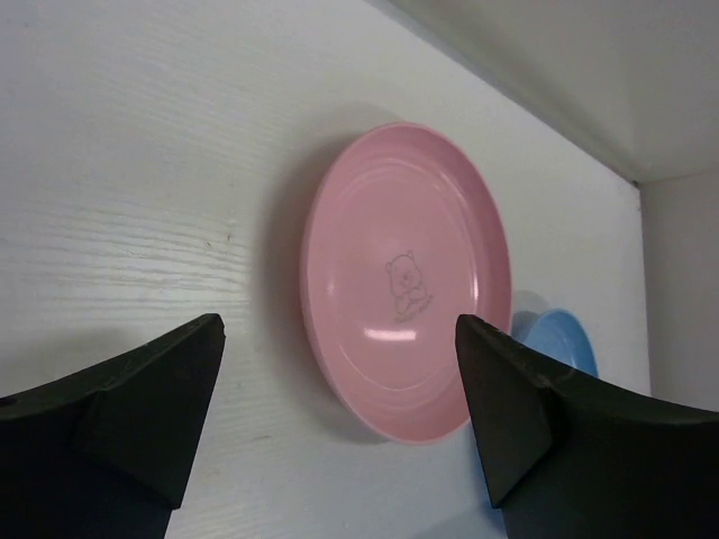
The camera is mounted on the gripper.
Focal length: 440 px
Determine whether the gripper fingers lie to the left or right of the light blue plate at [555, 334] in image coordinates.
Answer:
left
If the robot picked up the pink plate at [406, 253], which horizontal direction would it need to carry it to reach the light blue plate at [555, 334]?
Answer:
right
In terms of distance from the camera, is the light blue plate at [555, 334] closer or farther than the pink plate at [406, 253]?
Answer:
farther
